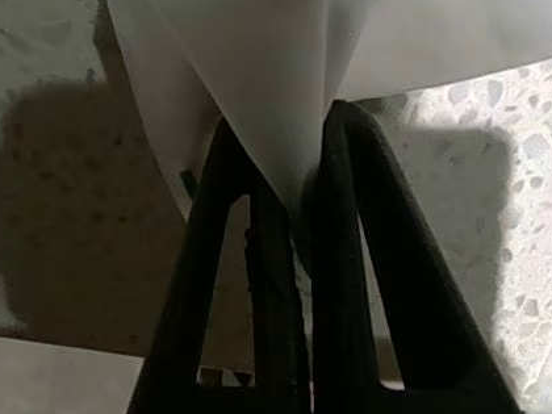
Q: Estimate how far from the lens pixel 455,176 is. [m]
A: It's about 0.165 metres away.
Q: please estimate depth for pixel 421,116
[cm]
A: I'd say 16.1 centimetres.
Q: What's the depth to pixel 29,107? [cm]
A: Depth: 15.6 centimetres.
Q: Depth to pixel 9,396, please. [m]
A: Pixel 9,396 sits about 1.209 metres away.
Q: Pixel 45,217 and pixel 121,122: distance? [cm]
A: 2.4 centimetres or so.
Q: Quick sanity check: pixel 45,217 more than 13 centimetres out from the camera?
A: yes
